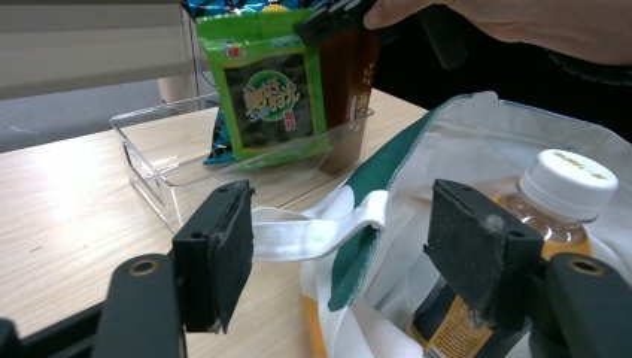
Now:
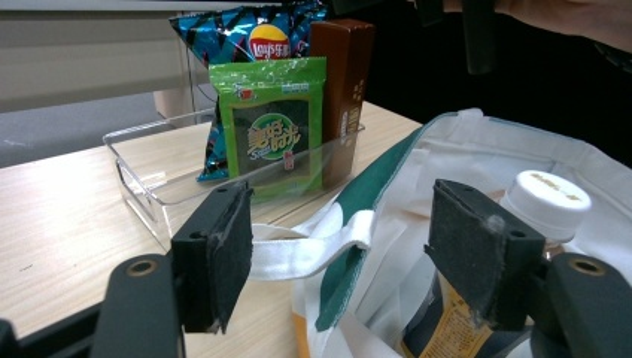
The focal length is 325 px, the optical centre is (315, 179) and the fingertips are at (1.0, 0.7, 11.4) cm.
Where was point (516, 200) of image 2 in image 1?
[538, 179]
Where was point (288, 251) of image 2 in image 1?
[299, 231]
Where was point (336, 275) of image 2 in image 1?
[348, 255]
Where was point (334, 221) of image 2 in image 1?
[345, 203]
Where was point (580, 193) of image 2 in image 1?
[606, 172]
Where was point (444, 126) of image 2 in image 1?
[458, 108]
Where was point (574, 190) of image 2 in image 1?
[599, 169]
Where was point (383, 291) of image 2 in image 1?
[393, 275]
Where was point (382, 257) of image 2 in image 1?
[391, 242]
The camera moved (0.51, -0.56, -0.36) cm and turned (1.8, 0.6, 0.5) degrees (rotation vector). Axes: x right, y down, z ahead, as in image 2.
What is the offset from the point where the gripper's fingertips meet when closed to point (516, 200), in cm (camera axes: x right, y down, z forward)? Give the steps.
In image 1: (538, 179)
Lens distortion: small
With the camera's turn undone = (538, 179) rotated by (-1.8, -0.6, -0.5) degrees = (533, 187)
Parallax in x = 533 - 516 = 17 px
Pixels from centre = 533 - 315 = 218 px
Depth = (focal length * move right - pixels from centre * move ahead) / parallax = (325 * 0.51 - 218 * (-0.36)) / 17 = (165.75 - (-78.48)) / 17 = 244.23 / 17 = 14.4 cm
Right of the camera = (x - centre x) * depth / focal length = (516 - 315) * 14.4 / 325 = 8.9 cm
Down from the camera = (y - centre y) * depth / focal length = (200 - 179) * 14.4 / 325 = 0.9 cm
Offset = (right, down, depth) - fingertips = (8.9, 0.9, 14.4) - (1.0, 0.7, 11.4) = (7.9, 0.2, 3.0) cm
Would the fingertips close on that exact spot? no
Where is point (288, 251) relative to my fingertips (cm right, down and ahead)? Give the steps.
In image 1: (299, 231)
Lens distortion: small
With the camera's turn undone = (299, 231) rotated by (-1.8, -0.6, -0.5) degrees = (296, 242)
Parallax in y = 242 - 251 = -9 px, too small to triangulate
Depth ~ 19.0 cm
Right of the camera = (x - centre x) * depth / focal length = (288 - 315) * 19.0 / 325 = -1.6 cm
Down from the camera = (y - centre y) * depth / focal length = (251 - 179) * 19.0 / 325 = 4.2 cm
Offset = (right, down, depth) - fingertips = (-1.6, 4.2, 19.0) - (1.0, 0.7, 11.4) = (-2.6, 3.5, 7.6) cm
Would the fingertips close on that exact spot? no
